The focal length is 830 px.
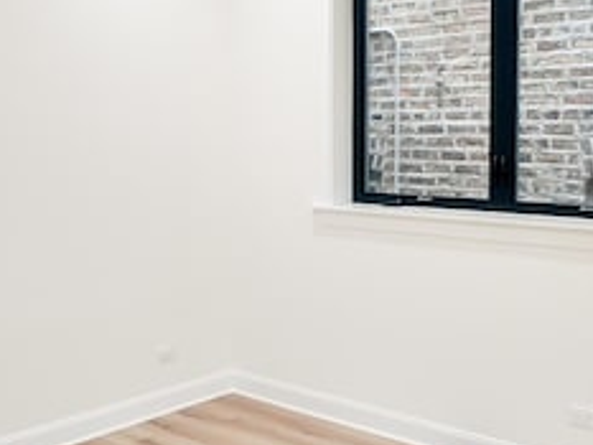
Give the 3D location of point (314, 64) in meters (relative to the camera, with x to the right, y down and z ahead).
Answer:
(0.10, -0.79, 4.16)

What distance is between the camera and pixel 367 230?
399 cm

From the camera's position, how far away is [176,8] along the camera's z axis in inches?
170

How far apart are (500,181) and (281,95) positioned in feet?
4.21

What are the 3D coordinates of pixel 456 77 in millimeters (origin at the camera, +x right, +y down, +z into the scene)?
(756, -681, 3832)

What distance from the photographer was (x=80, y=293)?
405cm

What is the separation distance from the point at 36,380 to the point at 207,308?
3.31 feet

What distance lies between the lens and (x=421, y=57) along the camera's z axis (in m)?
3.97

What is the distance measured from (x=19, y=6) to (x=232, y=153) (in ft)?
4.46

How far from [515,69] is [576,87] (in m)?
0.30

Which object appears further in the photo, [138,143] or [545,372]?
[138,143]

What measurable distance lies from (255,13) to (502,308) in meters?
2.04

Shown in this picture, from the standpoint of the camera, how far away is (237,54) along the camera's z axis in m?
4.52

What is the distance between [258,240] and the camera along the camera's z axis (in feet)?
14.8

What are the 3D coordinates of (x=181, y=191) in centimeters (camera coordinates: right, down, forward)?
(-59, -16, 443)

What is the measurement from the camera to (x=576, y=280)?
3.26m

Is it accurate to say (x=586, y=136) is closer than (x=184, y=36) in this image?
Yes

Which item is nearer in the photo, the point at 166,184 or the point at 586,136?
the point at 586,136

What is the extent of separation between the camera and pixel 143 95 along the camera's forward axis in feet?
13.8

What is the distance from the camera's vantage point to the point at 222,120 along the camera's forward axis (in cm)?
457

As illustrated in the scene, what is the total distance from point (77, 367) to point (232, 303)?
0.94 m
